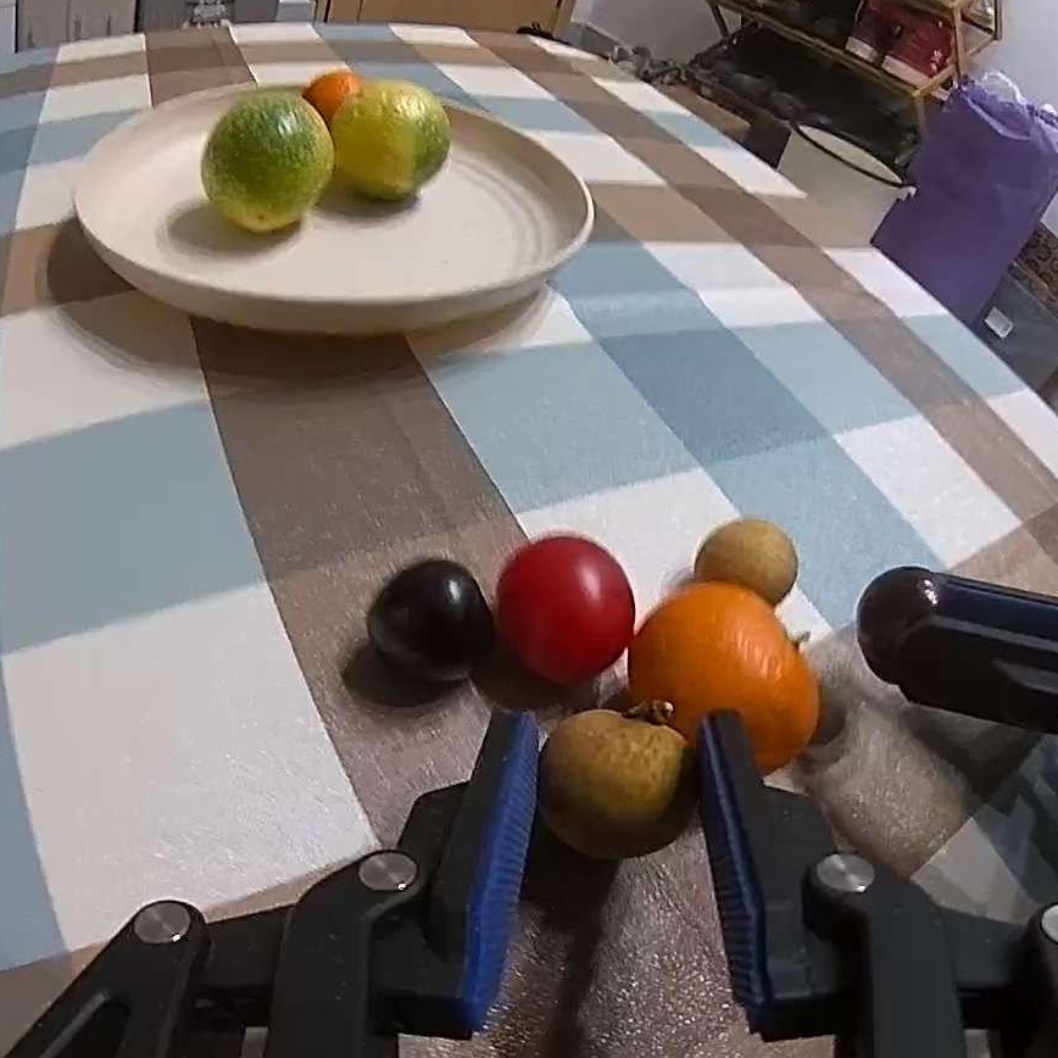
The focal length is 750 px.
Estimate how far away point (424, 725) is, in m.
0.15
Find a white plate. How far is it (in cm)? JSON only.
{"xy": [505, 215], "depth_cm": 29.0}
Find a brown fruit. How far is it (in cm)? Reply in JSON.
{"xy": [613, 797], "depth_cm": 11.7}
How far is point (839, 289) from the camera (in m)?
0.36
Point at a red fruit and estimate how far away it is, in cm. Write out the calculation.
Pixel: (566, 611)
Opposite edges: (519, 550), (610, 665)
Size in the image = sqrt((610 - 519)**2 + (665 - 550)**2) = 147 px
True size ~ 3.0 cm
Depth = focal length * true size / size in the image = 750 * 3.0 / 147 = 15.3 cm
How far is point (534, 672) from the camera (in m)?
0.15
